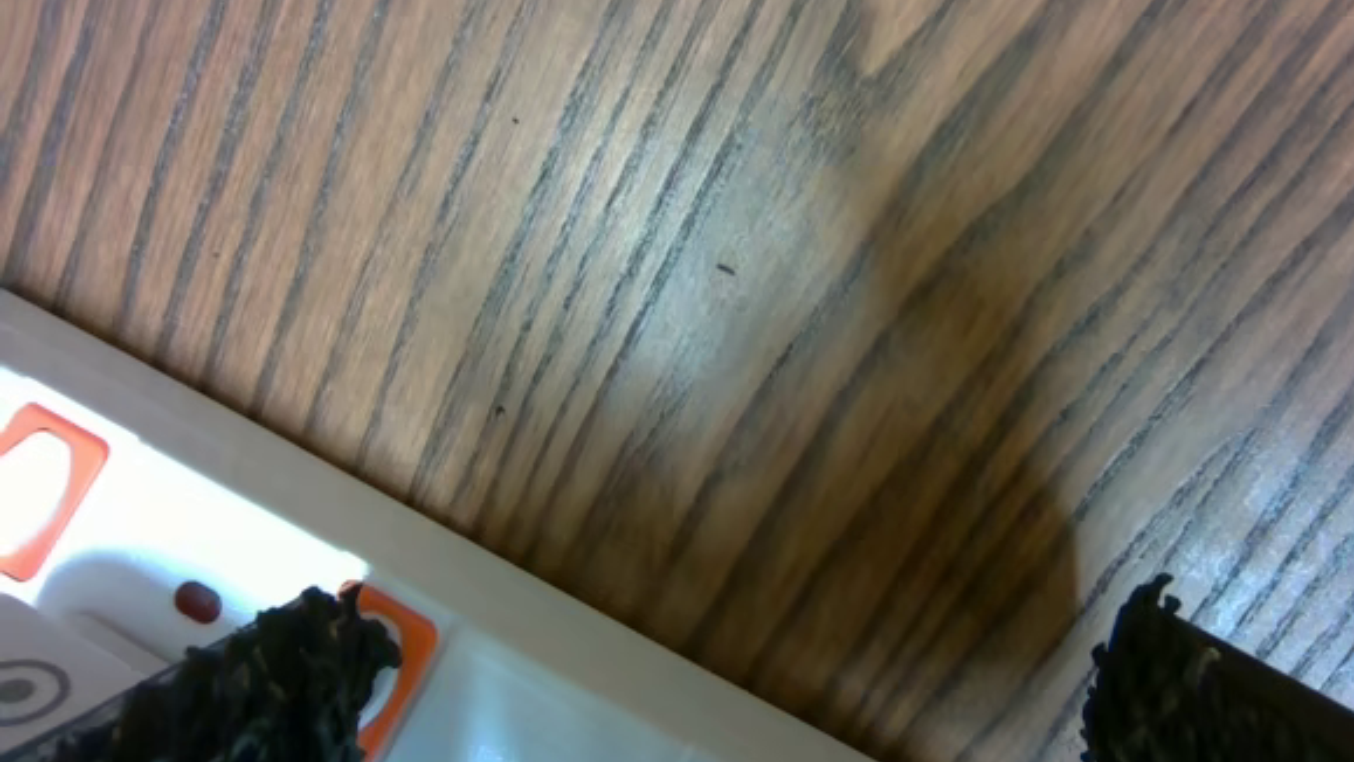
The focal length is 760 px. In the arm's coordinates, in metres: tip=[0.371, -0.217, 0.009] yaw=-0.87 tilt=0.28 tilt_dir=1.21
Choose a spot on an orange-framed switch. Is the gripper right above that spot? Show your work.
Orange-framed switch: at (50, 421)
Spot straight below the gripper: (760, 565)
Offset right in the image ~ -0.102 m
Offset up in the image ~ 0.023 m
Image right, in the arm's axes = (cos(yaw), sin(yaw)) = (cos(-0.87), sin(-0.87)) = (0.645, -0.764)
Image up, in the arm's axes = (-sin(yaw), cos(yaw)) = (0.764, 0.645)
Move = offset right * image right + offset up * image up = -0.102 * (0.645, -0.764) + 0.023 * (0.764, 0.645) = (-0.048, 0.093) m
Target = tip + move = (0.371, -0.217) + (-0.048, 0.093) = (0.323, -0.124) m
Length of the move = sqrt((-0.048)**2 + 0.093**2) = 0.105 m
Lined up (within 0.02 m)? 0.105 >= 0.02, so no
